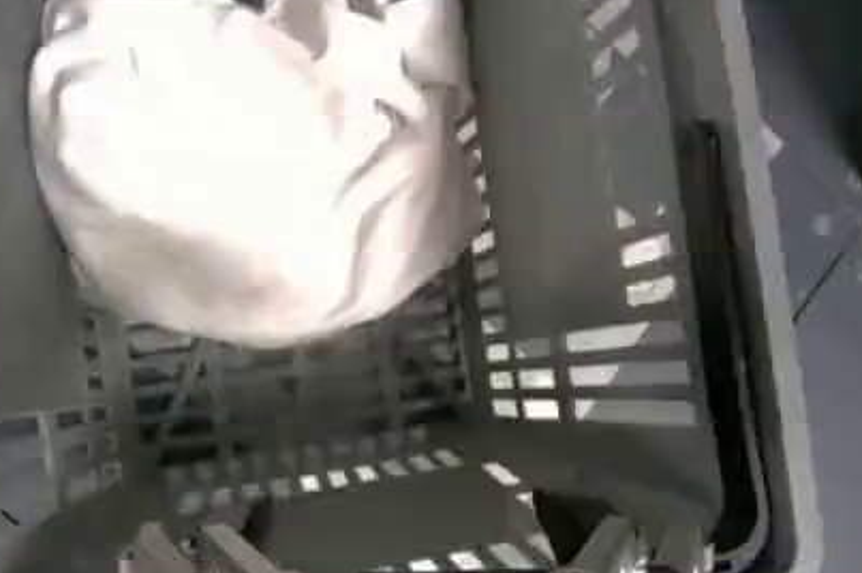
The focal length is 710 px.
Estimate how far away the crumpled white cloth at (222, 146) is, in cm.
37.1
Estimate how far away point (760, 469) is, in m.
0.237
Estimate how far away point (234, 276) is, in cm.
36.7
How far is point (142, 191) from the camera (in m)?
0.340
